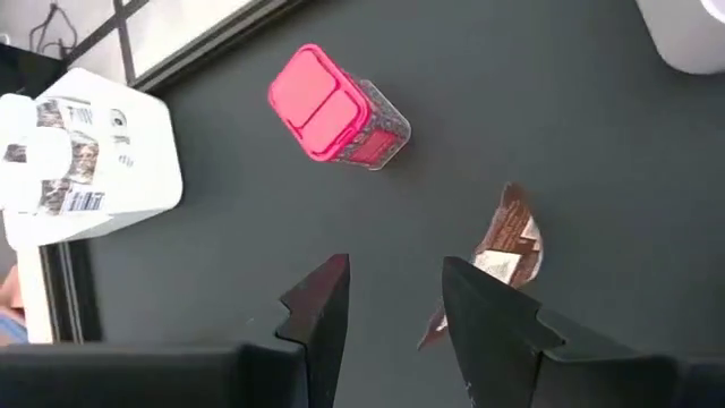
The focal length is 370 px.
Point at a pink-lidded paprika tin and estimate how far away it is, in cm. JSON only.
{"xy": [335, 108], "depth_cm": 21.4}
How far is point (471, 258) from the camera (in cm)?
26.3
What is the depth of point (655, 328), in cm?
21.6
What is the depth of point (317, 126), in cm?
22.0
